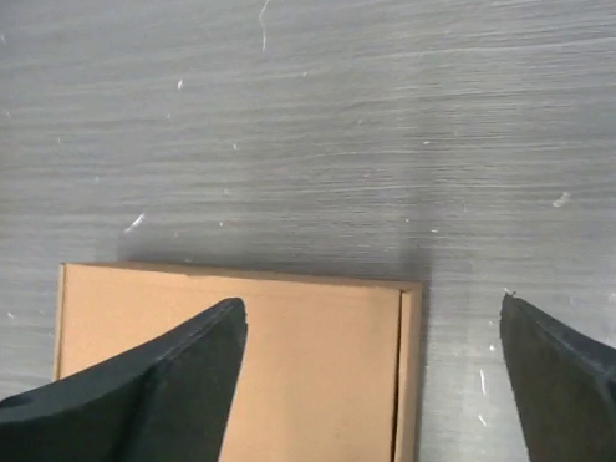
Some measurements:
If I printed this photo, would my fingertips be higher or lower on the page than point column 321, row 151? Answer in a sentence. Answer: In the photo, the fingertips appear lower than point column 321, row 151.
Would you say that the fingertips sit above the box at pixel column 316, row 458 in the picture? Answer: Yes.
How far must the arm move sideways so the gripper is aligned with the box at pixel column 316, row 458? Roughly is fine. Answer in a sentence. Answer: The side offset from the fingertips to the box at pixel column 316, row 458 works out to 3 cm to the left.
